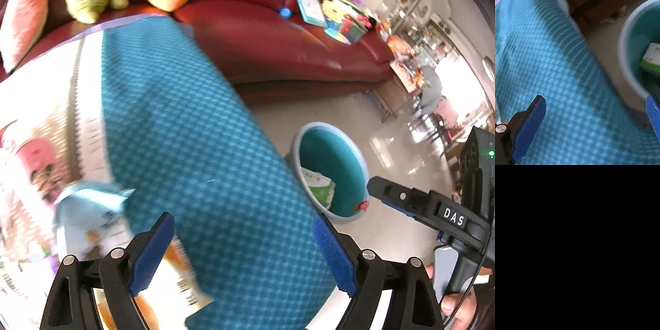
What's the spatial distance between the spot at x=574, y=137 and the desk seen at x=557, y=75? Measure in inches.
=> 4.0 inches.
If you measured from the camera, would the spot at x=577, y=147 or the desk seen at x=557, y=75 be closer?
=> The spot at x=577, y=147.
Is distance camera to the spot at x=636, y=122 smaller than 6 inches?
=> No.
